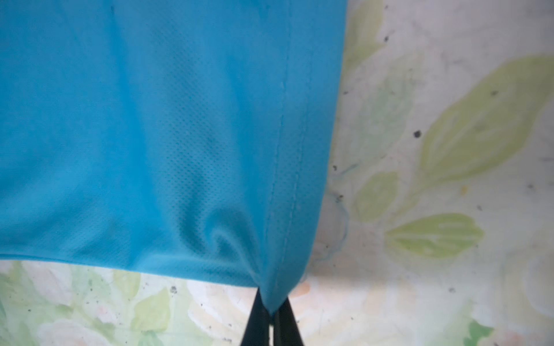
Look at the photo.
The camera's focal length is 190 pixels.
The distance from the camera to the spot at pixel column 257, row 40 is 2.9 in.
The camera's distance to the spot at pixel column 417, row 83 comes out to 2.9 in.
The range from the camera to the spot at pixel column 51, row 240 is 4.6 in.
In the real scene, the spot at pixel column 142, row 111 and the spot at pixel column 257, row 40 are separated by 2.2 in, point to point.
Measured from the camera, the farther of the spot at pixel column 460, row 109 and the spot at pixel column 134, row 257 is the spot at pixel column 134, row 257.
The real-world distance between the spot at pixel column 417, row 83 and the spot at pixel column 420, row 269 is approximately 3.2 in.
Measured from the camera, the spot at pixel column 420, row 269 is 3.7 in away.
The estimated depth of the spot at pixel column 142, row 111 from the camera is 3.3 in.
